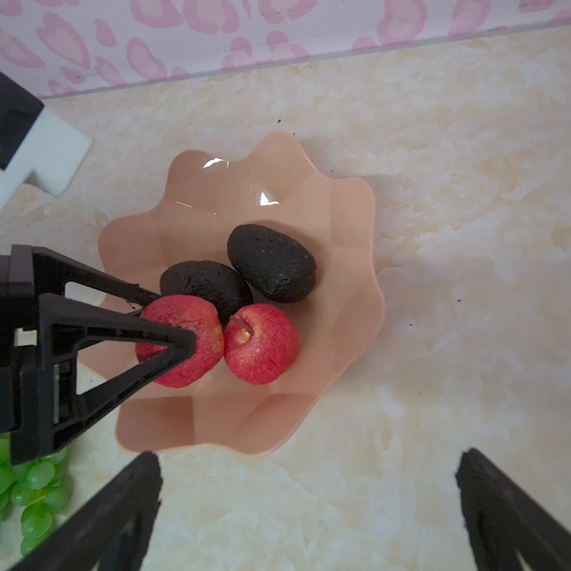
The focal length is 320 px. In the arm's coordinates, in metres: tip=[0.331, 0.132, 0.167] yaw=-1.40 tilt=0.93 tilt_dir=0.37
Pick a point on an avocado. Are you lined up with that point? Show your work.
Avocado: pixel (272, 260)
Where the gripper would land, going straight down: (358, 452)
Gap right in the image ≈ -0.049 m
Gap up in the image ≈ 0.125 m
Image right, in the arm's axes = (cos(yaw), sin(yaw)) = (cos(-1.40), sin(-1.40)) = (0.170, -0.985)
Image up, in the arm's axes = (-sin(yaw), cos(yaw)) = (0.985, 0.170)
Move = gap right × image right + gap up × image up = -0.049 × (0.170, -0.985) + 0.125 × (0.985, 0.170) = (0.115, 0.070) m
Target = tip + move = (0.331, 0.132) + (0.115, 0.070) = (0.446, 0.202) m
Length of the move = √(0.115² + 0.070²) = 0.135 m
Lined up (within 0.02 m)? 0.135 ≥ 0.02, so no
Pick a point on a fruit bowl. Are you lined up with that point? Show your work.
Fruit bowl: pixel (269, 189)
Where the gripper would land, going straight down: (358, 452)
Gap right in the image ≈ -0.062 m
Gap up in the image ≈ 0.210 m
Image right, in the arm's axes = (cos(yaw), sin(yaw)) = (cos(-1.40), sin(-1.40)) = (0.170, -0.985)
Image up, in the arm's axes = (-sin(yaw), cos(yaw)) = (0.985, 0.170)
Move = gap right × image right + gap up × image up = -0.062 × (0.170, -0.985) + 0.210 × (0.985, 0.170) = (0.196, 0.097) m
Target = tip + move = (0.331, 0.132) + (0.196, 0.097) = (0.527, 0.229) m
Length of the move = √(0.196² + 0.097²) = 0.219 m
Lined up (within 0.02 m)? 0.219 ≥ 0.02, so no
